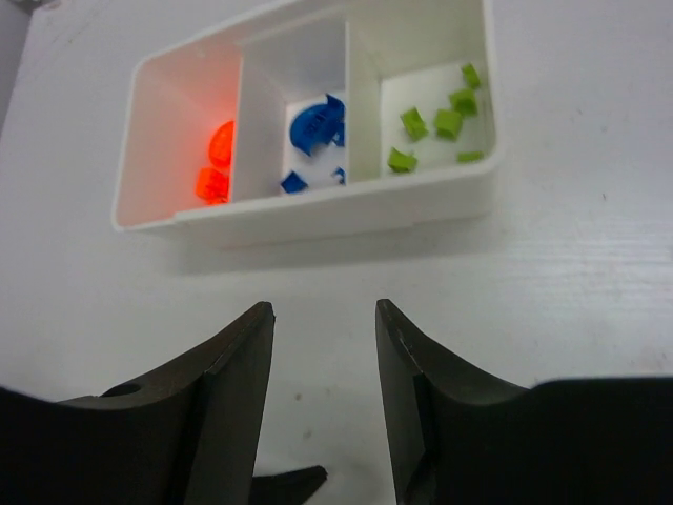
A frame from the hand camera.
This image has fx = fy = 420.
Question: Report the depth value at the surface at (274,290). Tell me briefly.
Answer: From where the picture was taken, the surface at (274,290) is about 33.3 centimeters away.

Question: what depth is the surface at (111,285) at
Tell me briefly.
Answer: From the viewpoint of this photo, the surface at (111,285) is 41.8 centimeters away.

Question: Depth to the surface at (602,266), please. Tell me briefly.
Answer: The surface at (602,266) is at a depth of 24.0 centimeters.

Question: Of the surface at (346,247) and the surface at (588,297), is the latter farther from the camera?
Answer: no

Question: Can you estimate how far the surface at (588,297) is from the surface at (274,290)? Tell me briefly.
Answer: From the surface at (274,290) to the surface at (588,297) it is 21.7 centimeters.

